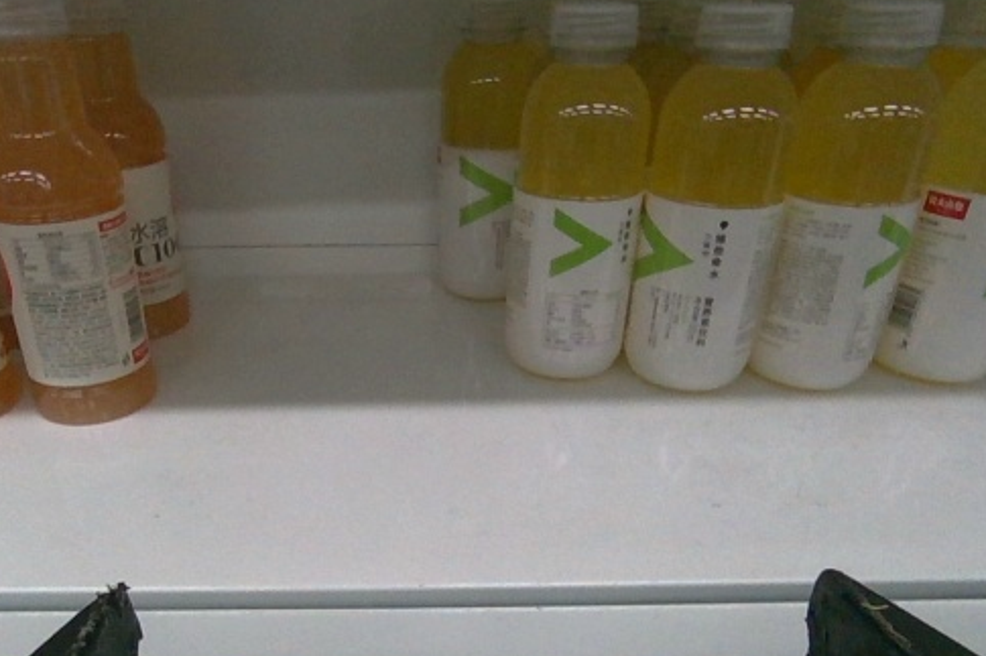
Operator: The red label at pixel (942, 204) - right of the hand or not? (yes/no)
Robot: yes
Operator: Tell me how far into the scene the red label at pixel (942, 204) sits, measured from the camera. Report lengths in inches.
Robot: 16 inches
